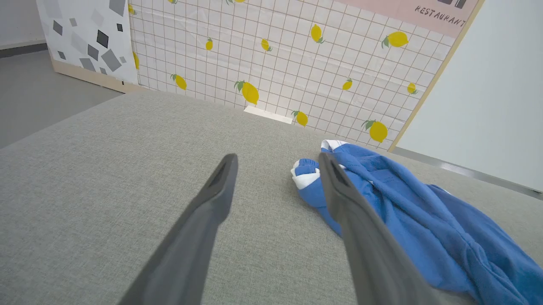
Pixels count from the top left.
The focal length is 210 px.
Is the spot at pixel x=479, y=90 or the spot at pixel x=393, y=36 the nearer one?
Answer: spot at pixel x=393, y=36
Is the spot at pixel x=118, y=137 or the spot at pixel x=296, y=113 the nearer one?
Answer: spot at pixel x=118, y=137
what is distance of the spot at pixel x=463, y=60 to the camera
(Unit: inches)
Answer: 33.3
How far off is the spot at pixel x=160, y=19 from whoever took this picture? (Unit: inches)
Answer: 33.3
Would you say the spot at pixel x=251, y=40 sits under 77 inches away from the camera?
Answer: Yes.
